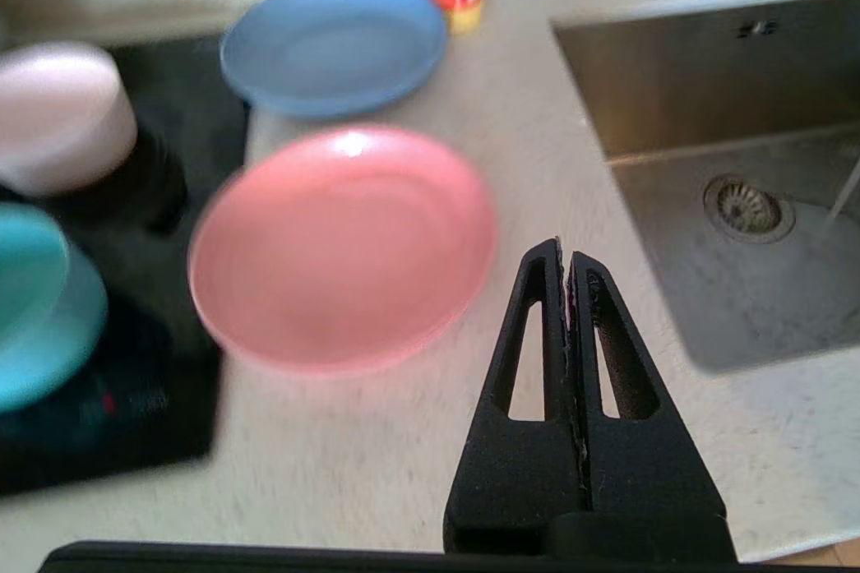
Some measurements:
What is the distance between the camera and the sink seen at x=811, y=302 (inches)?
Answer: 24.3 inches
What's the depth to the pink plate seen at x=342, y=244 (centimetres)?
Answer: 38.7 centimetres
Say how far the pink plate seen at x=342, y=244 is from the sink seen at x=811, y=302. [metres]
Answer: 0.524 metres
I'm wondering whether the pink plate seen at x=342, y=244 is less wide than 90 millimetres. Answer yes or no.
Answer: No
